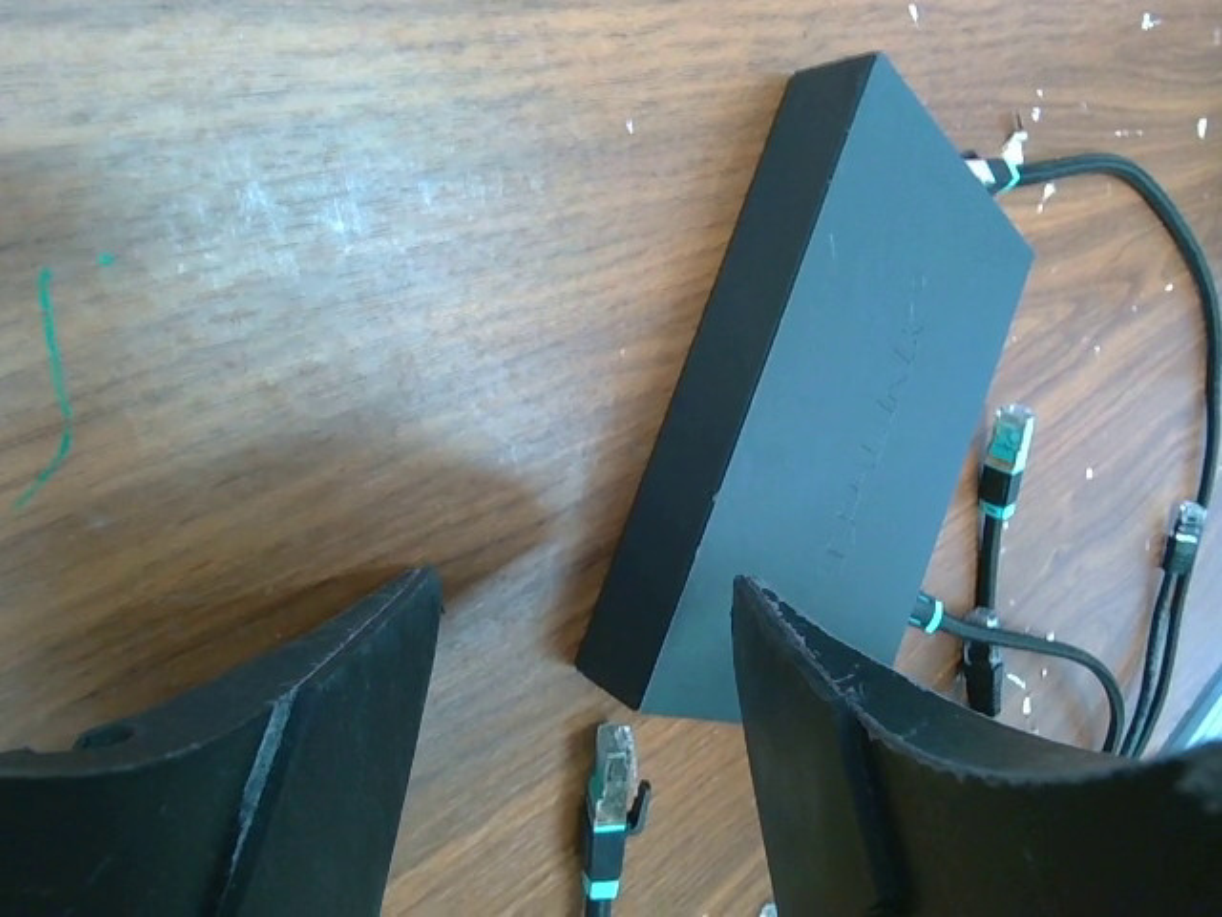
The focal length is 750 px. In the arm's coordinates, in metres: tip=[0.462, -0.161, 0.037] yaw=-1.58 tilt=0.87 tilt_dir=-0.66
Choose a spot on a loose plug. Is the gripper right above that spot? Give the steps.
Loose plug: pixel (613, 788)
Going straight down, the gripper lands at: (526, 558)
Gap right in the picture ≈ 0.019 m
Gap up in the picture ≈ -0.060 m
Picture right, in the arm's axes = (cos(yaw), sin(yaw)) = (cos(-1.58), sin(-1.58)) = (-0.009, -1.000)
Picture up, in the arm's axes = (-sin(yaw), cos(yaw)) = (1.000, -0.009)
Move = gap right × picture right + gap up × picture up = 0.019 × (-0.009, -1.000) + (-0.060) × (1.000, -0.009) = (-0.060, -0.018) m
New position = tip + move = (0.462, -0.161) + (-0.060, -0.018) = (0.402, -0.179) m
Length of the move = √((-0.060)² + (-0.018)²) = 0.063 m
Lined up (within 0.02 m)? 0.063 ≥ 0.02, so no
